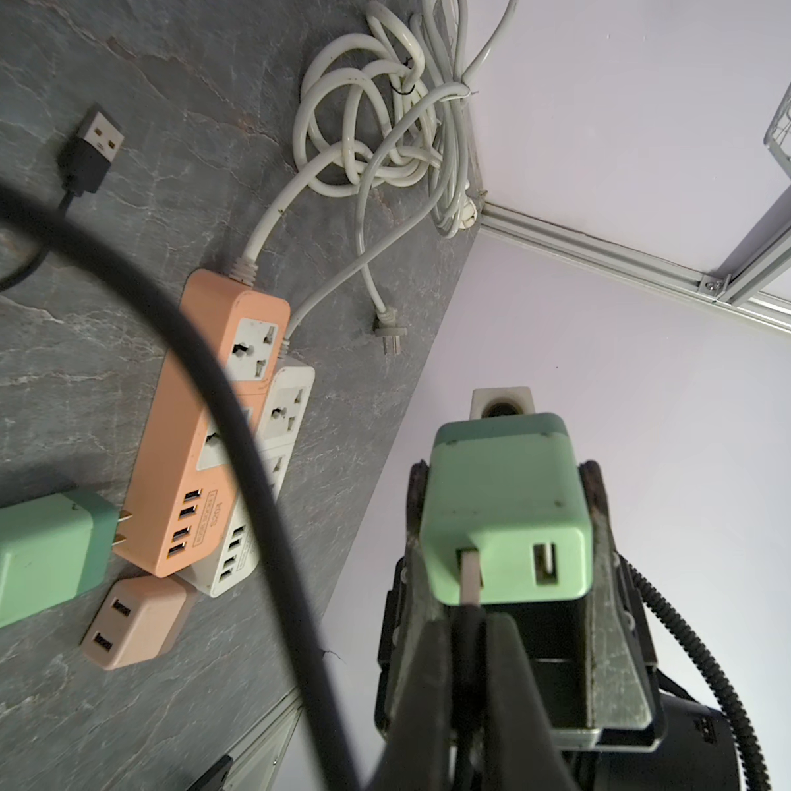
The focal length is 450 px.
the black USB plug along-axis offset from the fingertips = 5 inches
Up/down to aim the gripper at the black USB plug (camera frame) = up
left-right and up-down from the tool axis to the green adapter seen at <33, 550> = left by 7 inches / down by 2 inches
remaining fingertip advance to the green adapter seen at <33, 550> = 3 inches
